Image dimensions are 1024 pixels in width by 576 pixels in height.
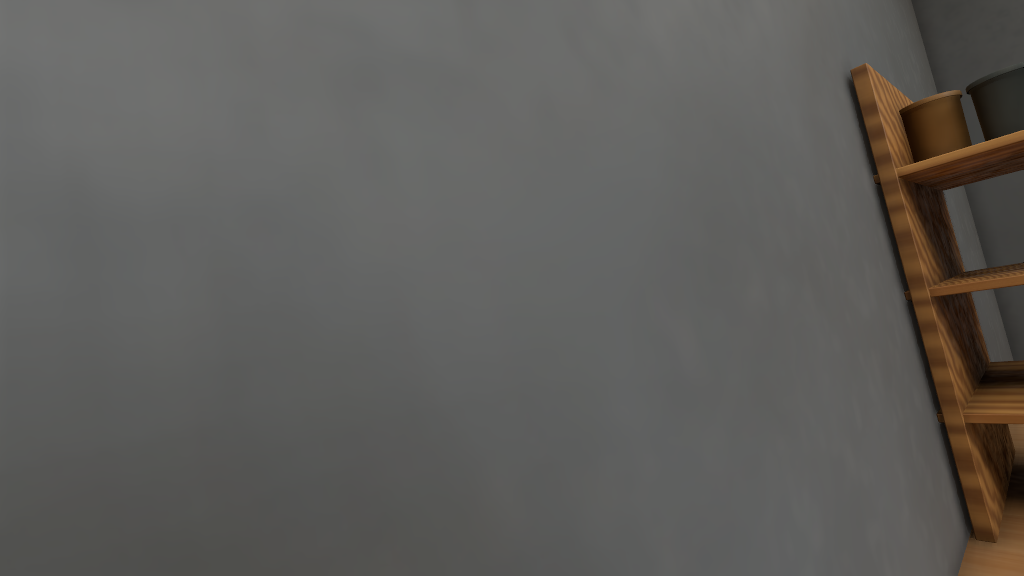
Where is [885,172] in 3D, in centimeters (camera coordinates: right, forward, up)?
(61.6, 78.3, 19.1)

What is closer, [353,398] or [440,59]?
[353,398]

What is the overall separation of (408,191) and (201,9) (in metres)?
0.10

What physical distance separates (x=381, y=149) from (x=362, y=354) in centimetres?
9.1

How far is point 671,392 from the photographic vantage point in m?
0.32

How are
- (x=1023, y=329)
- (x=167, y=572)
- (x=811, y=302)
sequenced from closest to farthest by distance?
(x=167, y=572) → (x=811, y=302) → (x=1023, y=329)

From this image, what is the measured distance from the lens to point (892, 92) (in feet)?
2.93

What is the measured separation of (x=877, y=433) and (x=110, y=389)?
0.71 meters

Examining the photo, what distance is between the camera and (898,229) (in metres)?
0.78

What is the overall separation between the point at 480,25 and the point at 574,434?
0.760 ft

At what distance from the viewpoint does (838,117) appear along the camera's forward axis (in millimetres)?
731

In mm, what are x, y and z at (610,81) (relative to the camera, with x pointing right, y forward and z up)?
(71, 341, 148)

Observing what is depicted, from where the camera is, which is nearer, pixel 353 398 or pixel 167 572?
pixel 167 572

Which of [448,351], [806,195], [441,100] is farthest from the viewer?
[806,195]

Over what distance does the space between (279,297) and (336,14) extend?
13.0cm

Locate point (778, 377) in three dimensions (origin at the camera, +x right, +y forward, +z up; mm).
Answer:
(237, 423, -80)

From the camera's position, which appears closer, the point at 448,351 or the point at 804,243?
the point at 448,351

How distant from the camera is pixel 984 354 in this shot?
99.5cm

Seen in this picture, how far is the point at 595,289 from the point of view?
28.6 centimetres

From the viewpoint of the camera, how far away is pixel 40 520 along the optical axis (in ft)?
0.41

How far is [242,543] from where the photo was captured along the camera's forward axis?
0.15 meters

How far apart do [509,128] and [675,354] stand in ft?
0.61

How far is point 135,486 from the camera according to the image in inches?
5.44
